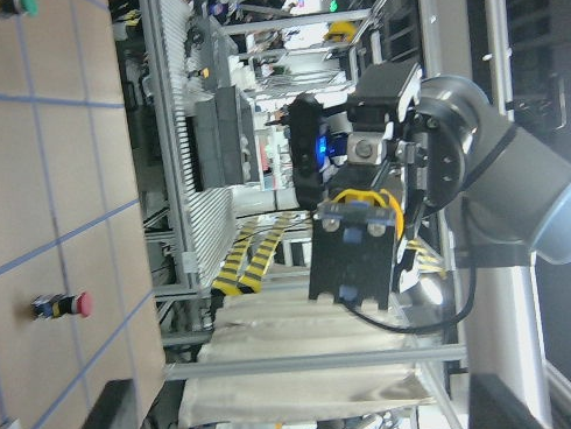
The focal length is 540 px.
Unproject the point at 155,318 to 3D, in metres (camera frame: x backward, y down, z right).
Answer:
(-1.418, 0.274, -0.342)

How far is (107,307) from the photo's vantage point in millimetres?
1097

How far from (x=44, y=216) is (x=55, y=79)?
0.837 feet

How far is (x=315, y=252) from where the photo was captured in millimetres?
352

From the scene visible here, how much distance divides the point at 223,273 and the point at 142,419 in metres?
1.157

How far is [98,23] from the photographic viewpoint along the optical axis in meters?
1.174

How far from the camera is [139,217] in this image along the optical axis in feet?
4.463

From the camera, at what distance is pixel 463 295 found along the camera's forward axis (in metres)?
0.594

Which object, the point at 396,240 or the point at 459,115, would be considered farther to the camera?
the point at 459,115

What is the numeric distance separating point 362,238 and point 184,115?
179.1cm

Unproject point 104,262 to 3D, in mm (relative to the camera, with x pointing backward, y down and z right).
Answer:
(-1102, 100, -374)

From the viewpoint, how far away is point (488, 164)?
47.6cm

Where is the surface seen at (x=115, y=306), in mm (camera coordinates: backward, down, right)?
(-1142, 195, -361)

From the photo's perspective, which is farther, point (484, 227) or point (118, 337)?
point (118, 337)

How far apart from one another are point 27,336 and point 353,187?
0.629 metres

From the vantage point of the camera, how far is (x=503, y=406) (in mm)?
130

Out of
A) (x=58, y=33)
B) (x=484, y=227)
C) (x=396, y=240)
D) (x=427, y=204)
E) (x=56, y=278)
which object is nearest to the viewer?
(x=396, y=240)

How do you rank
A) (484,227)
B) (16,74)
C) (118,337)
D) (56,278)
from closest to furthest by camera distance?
(484,227) < (16,74) < (56,278) < (118,337)

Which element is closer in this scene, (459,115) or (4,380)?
(459,115)

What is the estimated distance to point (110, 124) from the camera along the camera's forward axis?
1202 mm

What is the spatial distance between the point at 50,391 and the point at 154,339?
56.0cm

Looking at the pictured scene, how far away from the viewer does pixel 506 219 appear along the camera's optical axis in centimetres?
49.6

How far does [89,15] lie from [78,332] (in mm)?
660
